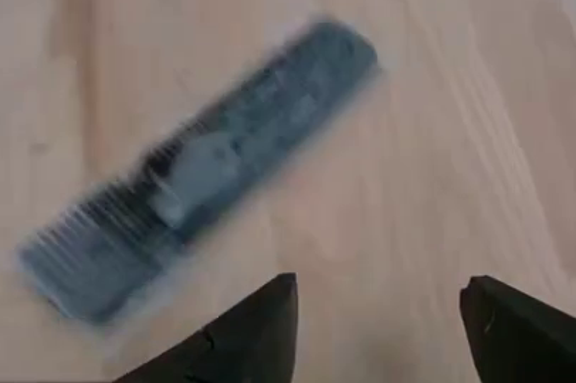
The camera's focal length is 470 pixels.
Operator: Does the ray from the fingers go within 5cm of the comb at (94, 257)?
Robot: no
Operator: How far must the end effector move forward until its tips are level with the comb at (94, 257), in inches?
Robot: It's 0.6in.
